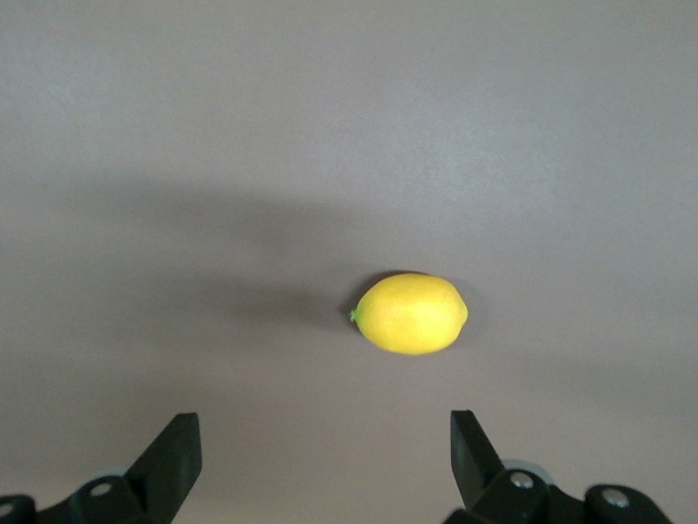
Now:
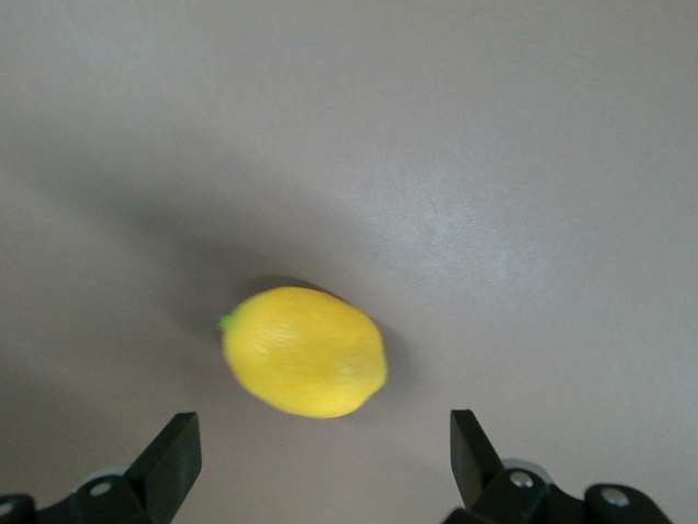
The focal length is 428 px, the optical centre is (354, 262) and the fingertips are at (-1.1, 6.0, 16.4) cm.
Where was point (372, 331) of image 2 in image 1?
[448, 286]
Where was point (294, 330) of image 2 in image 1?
[403, 304]
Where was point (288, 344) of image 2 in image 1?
[403, 314]
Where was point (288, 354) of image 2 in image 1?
[405, 319]
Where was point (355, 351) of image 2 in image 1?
[443, 303]
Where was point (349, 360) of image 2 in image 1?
[441, 310]
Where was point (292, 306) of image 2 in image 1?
[395, 290]
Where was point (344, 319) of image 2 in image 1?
[429, 286]
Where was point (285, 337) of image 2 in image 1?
[399, 310]
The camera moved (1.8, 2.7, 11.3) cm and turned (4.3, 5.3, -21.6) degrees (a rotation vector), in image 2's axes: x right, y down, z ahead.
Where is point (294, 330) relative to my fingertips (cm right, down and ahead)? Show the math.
Match in image 1: (403, 304)
Lens distortion: small
Without the rotation = (403, 304) rotated by (-4.3, -5.3, 21.6) degrees = (339, 344)
Disparity in x = 339 − 294 = 45 px
Pixels from centre = 339 − 354 = -15 px
Depth = (focal length × move right − pixels from centre × move ahead) ÷ disparity = (428 × 1.8 − (-15) × 11.3) ÷ 45 = (770.4 − (-169.5)) ÷ 45 = 939.9 ÷ 45 = 20.9 cm
Right of the camera = (x − centre x) × depth ÷ focal length = (294 − 354) × 20.9 ÷ 428 = -2.9 cm
Down from the camera = (y − centre y) × depth ÷ focal length = (330 − 262) × 20.9 ÷ 428 = 3.3 cm
Offset = (right, down, depth) − fingertips = (-2.9, 3.3, 20.9) − (-1.1, 6.0, 16.4) = (-1.8, -2.7, 4.5) cm
Is that point where the fingertips would close? no
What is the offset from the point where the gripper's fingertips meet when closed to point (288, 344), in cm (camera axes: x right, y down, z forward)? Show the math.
Match in image 1: (403, 314)
Lens distortion: small
Without the rotation = (403, 314) rotated by (-4.3, -5.3, 21.6) degrees = (336, 353)
Disparity in x = 336 − 288 = 48 px
Pixels from centre = 336 − 354 = -18 px
Depth = (focal length × move right − pixels from centre × move ahead) ÷ disparity = (428 × 1.8 − (-18) × 11.3) ÷ 48 = (770.4 − (-203.4)) ÷ 48 = 973.8 ÷ 48 = 20.3 cm
Right of the camera = (x − centre x) × depth ÷ focal length = (288 − 354) × 20.3 ÷ 428 = -3.1 cm
Down from the camera = (y − centre y) × depth ÷ focal length = (344 − 262) × 20.3 ÷ 428 = 3.9 cm
Offset = (right, down, depth) − fingertips = (-3.1, 3.9, 20.3) − (-1.1, 6.0, 16.4) = (-2.0, -2.1, 3.9) cm
Is that point where the fingertips would close? no
